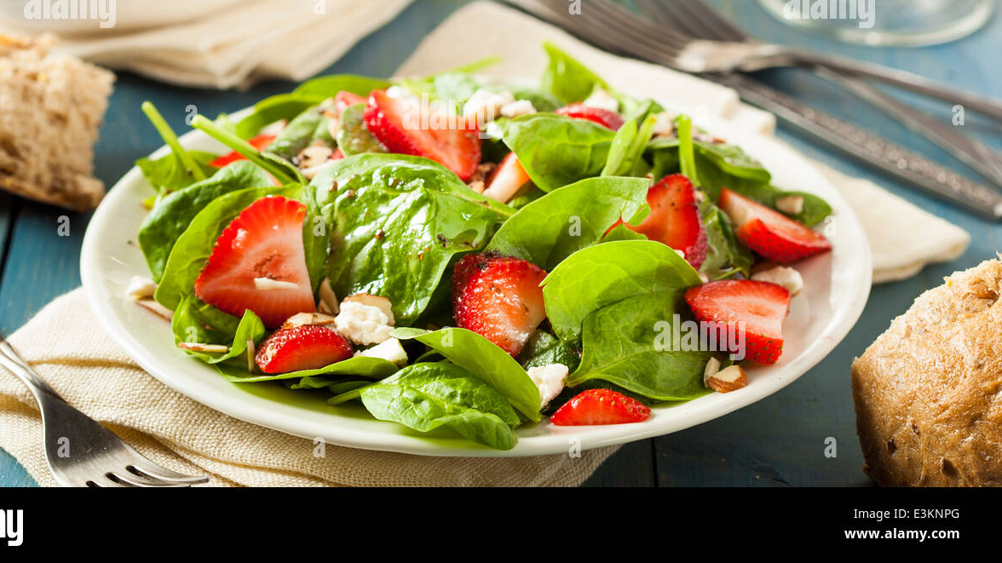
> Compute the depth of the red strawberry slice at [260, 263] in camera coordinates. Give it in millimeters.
487
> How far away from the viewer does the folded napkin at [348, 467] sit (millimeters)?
480
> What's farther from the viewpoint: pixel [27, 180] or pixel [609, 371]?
pixel [27, 180]
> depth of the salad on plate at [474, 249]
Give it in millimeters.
487
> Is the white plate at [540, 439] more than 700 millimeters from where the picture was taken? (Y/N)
N
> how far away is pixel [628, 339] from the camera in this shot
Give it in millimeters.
473
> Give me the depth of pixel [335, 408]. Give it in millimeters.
464
